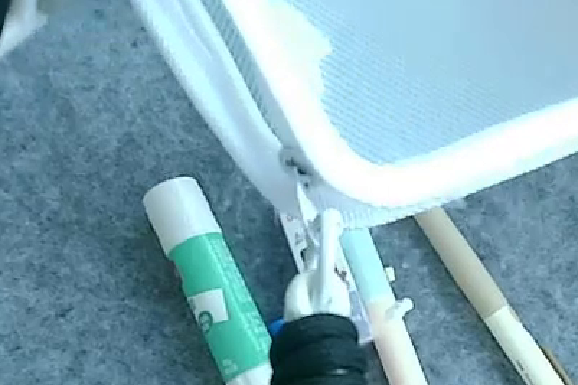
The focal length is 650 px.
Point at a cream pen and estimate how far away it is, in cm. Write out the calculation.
Position in the image: (525, 366)
Edge pixels: (514, 367), (543, 347)
Apparent span = √((543 − 514)² + (367 − 347)²) = 35 px
Actual span ≈ 1.2 cm
Distance = focal length × actual span ÷ apparent span = 650 × 1.2 ÷ 35 = 22.3 cm
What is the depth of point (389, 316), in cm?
21.3
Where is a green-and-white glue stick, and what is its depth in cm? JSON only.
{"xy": [203, 286], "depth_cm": 20.4}
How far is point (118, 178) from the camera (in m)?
0.227
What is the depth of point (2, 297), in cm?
21.5
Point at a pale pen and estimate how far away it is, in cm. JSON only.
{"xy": [389, 329], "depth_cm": 21.3}
